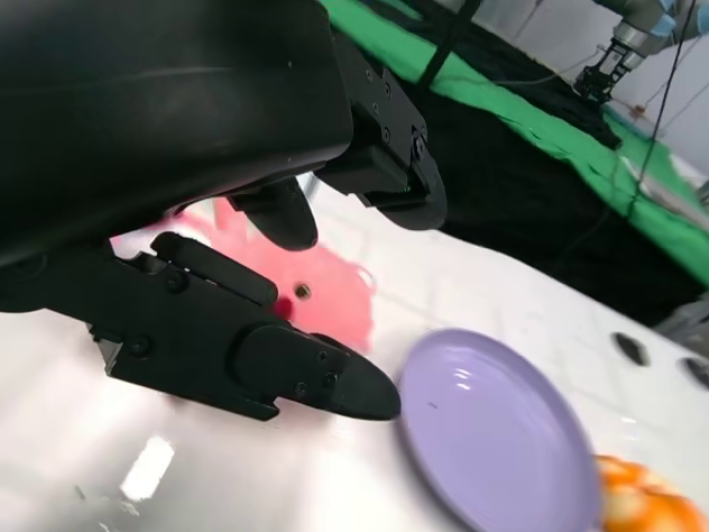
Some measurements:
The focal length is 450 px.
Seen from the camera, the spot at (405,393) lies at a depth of 374 mm.
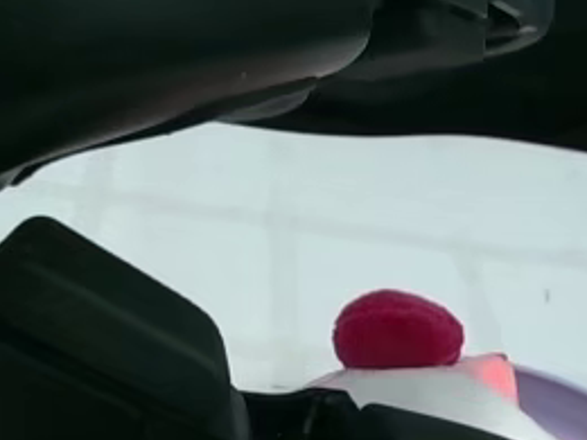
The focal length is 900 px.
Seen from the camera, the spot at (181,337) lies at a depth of 105 mm.
